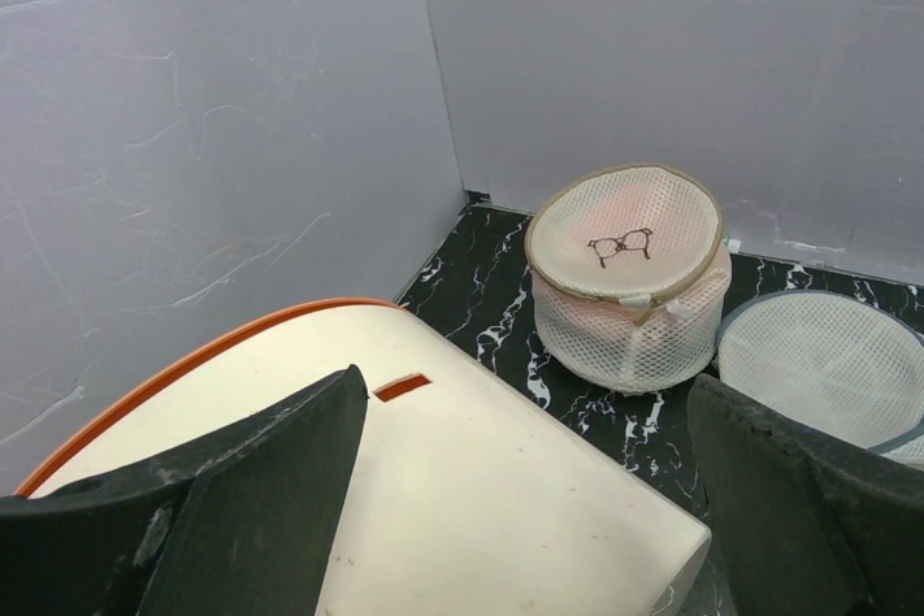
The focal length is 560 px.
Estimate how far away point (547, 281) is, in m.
0.453
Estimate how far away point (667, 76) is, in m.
0.530
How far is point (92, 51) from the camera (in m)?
0.303
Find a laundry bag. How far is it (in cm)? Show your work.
Pixel: (630, 263)
Endpoints: (615, 168), (646, 392)
Size in pixels = sqrt((646 - 615)^2 + (392 - 168)^2) = 226 px
Physical size: about 20.4 cm
Depth = focal length * physical size / size in pixels = 560 * 20.4 / 226 = 50.5 cm
